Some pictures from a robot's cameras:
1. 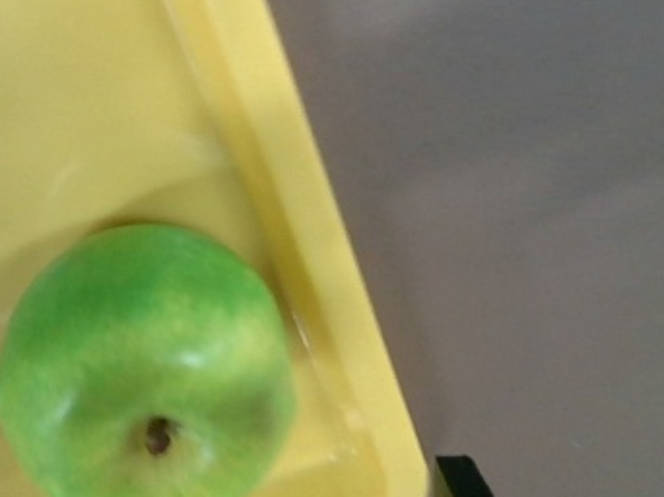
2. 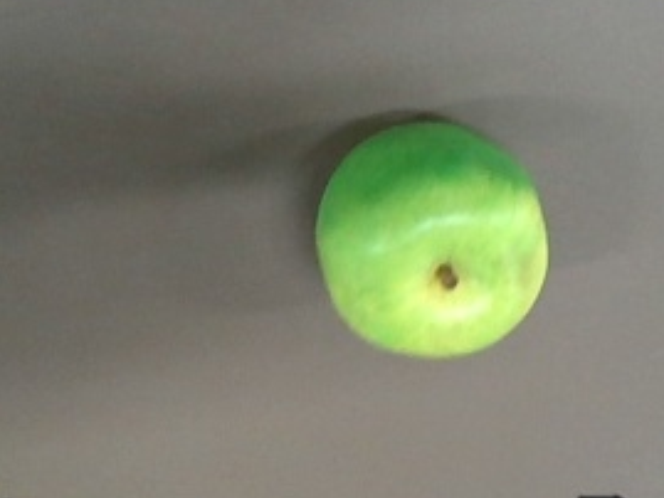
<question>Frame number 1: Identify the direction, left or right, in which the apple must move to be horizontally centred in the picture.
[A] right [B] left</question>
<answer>A</answer>
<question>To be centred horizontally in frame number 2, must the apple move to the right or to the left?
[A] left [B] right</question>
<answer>A</answer>
